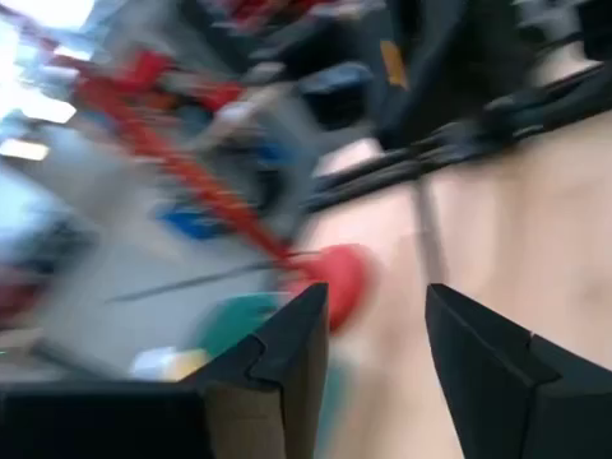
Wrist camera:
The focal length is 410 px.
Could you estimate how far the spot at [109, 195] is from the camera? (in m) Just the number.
3.768

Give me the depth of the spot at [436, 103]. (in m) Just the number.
0.161

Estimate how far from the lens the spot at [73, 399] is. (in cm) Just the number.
3.7

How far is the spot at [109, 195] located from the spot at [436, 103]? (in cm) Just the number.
402.3

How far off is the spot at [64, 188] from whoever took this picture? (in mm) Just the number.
3609

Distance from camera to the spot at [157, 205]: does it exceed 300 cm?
yes

